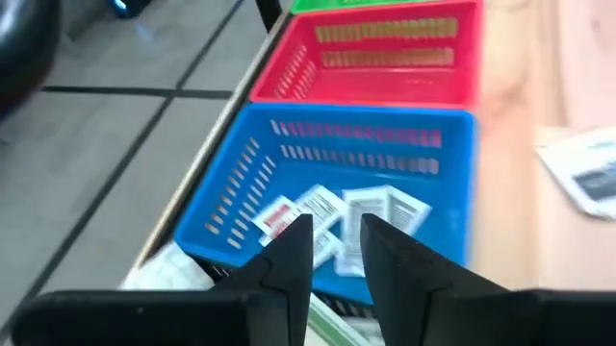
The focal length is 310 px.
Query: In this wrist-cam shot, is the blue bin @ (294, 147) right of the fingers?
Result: no
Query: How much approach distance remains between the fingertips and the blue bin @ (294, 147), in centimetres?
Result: 14.0 centimetres
